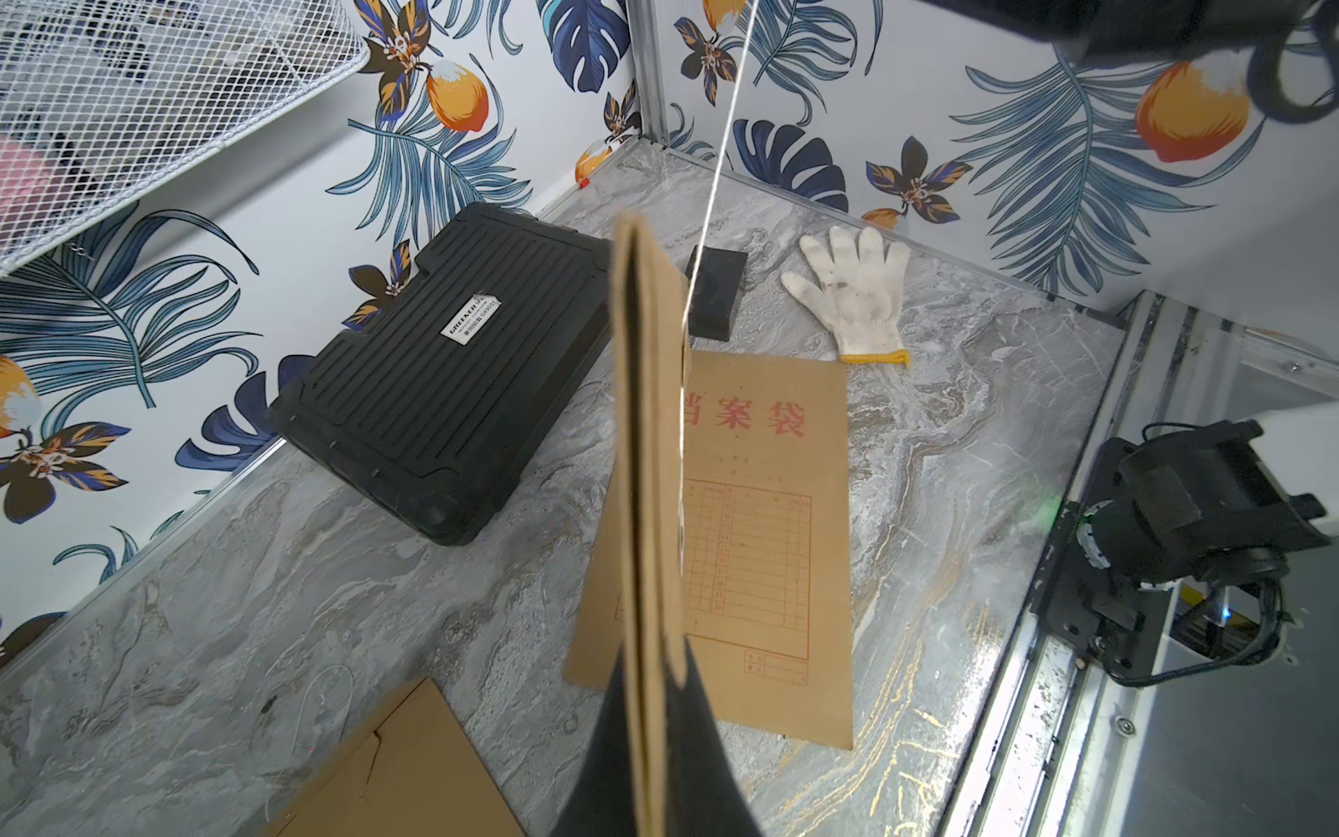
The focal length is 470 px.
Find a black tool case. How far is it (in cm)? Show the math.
Pixel: (425, 413)
Edges: (361, 491), (551, 225)
Apparent size = √((551 − 361)² + (491 − 225)²) = 327 px
Physical size ≈ 35.1 cm
Depth = focal length × physical size ÷ apparent size = 470 × 35.1 ÷ 327 = 50.4 cm
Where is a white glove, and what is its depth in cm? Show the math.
Pixel: (858, 303)
Edges: (791, 294), (901, 295)
Apparent size = √((901 − 791)² + (295 − 294)²) = 110 px
Physical size ≈ 13.0 cm
Depth = focal length × physical size ÷ apparent size = 470 × 13.0 ÷ 110 = 55.5 cm
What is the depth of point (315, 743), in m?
0.40
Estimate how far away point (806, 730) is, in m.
0.37
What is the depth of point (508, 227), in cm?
60.0
